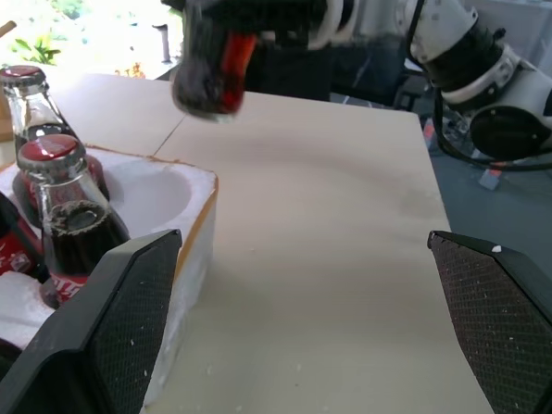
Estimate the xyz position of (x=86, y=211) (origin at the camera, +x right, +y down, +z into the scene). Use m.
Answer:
(-0.105, 0.003, 0.202)

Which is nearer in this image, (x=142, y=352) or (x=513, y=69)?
(x=142, y=352)

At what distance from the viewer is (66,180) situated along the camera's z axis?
0.612 feet

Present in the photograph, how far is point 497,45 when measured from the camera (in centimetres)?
31.7

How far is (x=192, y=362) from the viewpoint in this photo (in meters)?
0.283

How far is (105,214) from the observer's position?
21.2 centimetres

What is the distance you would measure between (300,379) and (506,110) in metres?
0.290

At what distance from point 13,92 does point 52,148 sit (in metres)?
0.117

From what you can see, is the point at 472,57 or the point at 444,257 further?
the point at 472,57

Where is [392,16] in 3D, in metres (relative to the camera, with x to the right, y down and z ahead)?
(0.095, -0.157, 0.303)

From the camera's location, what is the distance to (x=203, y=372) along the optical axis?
10.91 inches

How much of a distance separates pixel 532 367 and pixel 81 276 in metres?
0.213

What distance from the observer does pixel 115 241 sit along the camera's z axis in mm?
217

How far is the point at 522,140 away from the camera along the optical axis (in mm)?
332

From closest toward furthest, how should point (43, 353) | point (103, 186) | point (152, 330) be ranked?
point (43, 353)
point (152, 330)
point (103, 186)

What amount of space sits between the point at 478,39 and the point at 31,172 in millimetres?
342

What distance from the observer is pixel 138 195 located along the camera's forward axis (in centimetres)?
30.5

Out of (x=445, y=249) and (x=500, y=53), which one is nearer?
(x=445, y=249)

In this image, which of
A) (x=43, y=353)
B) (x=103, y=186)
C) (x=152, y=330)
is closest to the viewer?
(x=43, y=353)

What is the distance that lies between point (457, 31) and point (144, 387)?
0.344m

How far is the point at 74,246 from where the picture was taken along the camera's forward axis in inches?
7.87

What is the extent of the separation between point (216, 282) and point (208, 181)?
0.101 meters

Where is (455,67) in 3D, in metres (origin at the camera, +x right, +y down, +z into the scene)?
(0.157, -0.123, 0.322)
